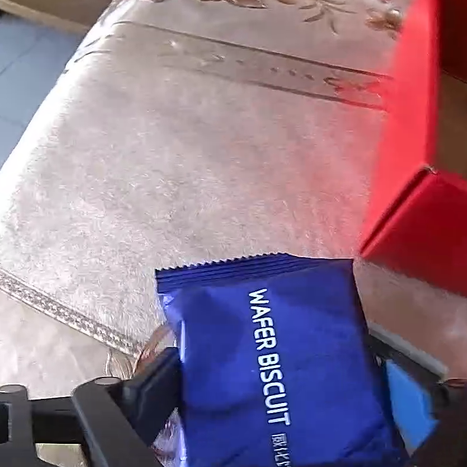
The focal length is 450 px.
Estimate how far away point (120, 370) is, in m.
0.16
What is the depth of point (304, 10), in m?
0.28
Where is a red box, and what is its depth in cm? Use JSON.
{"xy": [436, 227], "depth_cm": 16.5}
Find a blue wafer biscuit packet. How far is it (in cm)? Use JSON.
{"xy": [285, 399], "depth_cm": 13.0}
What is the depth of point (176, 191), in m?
0.20
